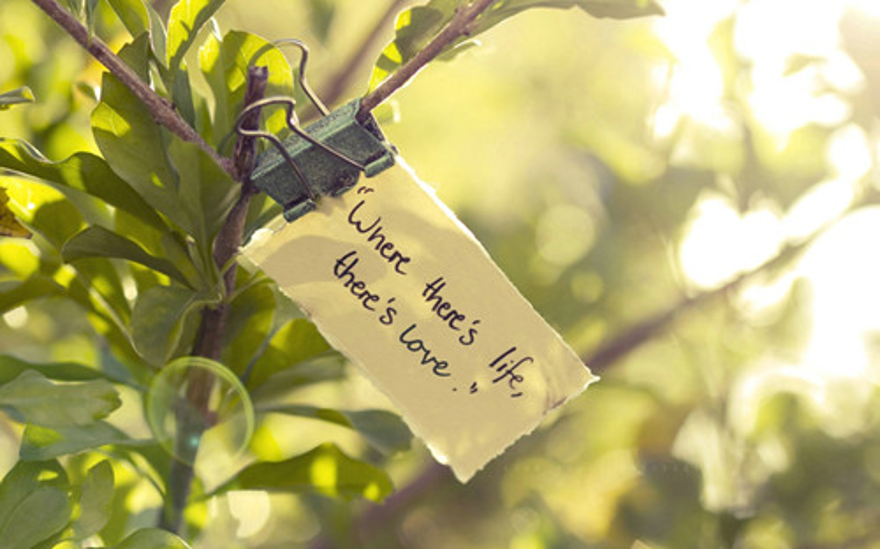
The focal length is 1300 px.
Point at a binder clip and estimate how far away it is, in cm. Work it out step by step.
Location: (315, 152)
Edges: (252, 173), (381, 132)
Apparent span = sqrt((381 - 252)^2 + (173 - 132)^2) = 135 px
Physical span: about 3.2 cm
Distance from the camera = focal length * physical span / apparent span = 1300 * 3.2 / 135 = 30.8 cm
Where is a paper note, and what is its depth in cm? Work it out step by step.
Location: (423, 317)
Edges: (314, 212), (535, 423)
Apparent span = sqrt((535 - 314)^2 + (423 - 212)^2) = 306 px
Physical span: about 7.7 cm
Distance from the camera = focal length * physical span / apparent span = 1300 * 7.7 / 306 = 32.7 cm
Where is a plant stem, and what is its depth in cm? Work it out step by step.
Location: (212, 321)
Edges: (169, 528), (264, 67)
Apparent span = sqrt((264 - 169)^2 + (528 - 67)^2) = 471 px
Physical span: about 12.3 cm
Distance from the camera = focal length * physical span / apparent span = 1300 * 12.3 / 471 = 33.9 cm
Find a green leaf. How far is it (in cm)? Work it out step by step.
Location: (315, 475)
Edges: (219, 488), (389, 479)
Apparent span = sqrt((389 - 219)^2 + (488 - 479)^2) = 170 px
Physical span: about 4.6 cm
Distance from the camera = focal length * physical span / apparent span = 1300 * 4.6 / 170 = 35.2 cm
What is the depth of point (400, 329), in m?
0.325
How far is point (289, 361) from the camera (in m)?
0.354
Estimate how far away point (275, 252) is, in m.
0.314
